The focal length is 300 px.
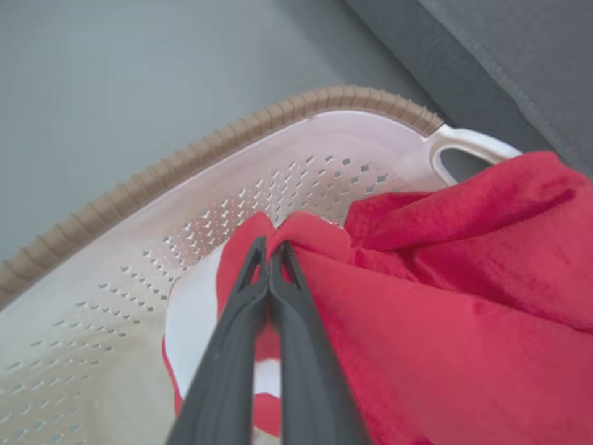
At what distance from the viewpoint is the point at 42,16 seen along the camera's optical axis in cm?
26.2

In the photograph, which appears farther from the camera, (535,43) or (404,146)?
(535,43)

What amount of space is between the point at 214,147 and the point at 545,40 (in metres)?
0.241

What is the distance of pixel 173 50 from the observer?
300 millimetres

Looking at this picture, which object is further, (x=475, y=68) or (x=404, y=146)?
(x=475, y=68)

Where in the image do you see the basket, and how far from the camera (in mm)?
(180, 162), 127 mm

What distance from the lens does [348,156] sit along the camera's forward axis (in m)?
0.195

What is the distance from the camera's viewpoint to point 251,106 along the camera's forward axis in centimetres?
31.3

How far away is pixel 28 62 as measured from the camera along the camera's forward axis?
0.807 feet

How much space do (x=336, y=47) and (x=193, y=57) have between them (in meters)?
0.172

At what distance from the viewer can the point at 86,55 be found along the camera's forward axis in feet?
0.876

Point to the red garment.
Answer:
(488, 297)

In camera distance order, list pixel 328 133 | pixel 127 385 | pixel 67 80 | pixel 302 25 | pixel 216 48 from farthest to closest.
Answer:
1. pixel 302 25
2. pixel 216 48
3. pixel 67 80
4. pixel 127 385
5. pixel 328 133

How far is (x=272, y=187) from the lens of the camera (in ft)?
0.614

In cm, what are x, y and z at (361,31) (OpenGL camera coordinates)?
(8.2, 24.2, -38.8)

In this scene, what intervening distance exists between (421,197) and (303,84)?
222 mm

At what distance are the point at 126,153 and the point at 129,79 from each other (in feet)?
0.262

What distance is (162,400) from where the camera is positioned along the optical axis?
20.8 centimetres

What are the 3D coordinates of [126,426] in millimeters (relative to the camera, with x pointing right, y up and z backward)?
(-124, -150, -196)
